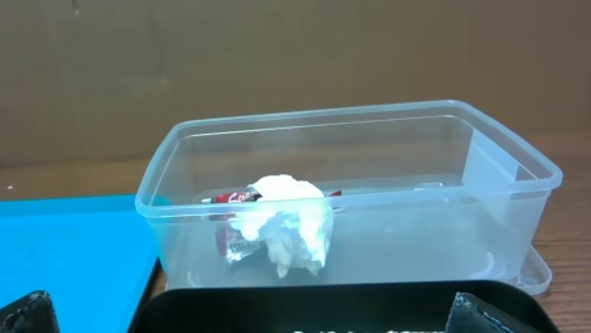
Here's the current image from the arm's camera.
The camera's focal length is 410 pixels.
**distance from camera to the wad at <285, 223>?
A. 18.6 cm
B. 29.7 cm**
B

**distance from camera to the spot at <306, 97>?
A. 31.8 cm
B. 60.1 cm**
B

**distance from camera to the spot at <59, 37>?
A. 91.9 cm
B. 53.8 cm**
B

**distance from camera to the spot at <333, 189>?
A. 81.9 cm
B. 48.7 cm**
B

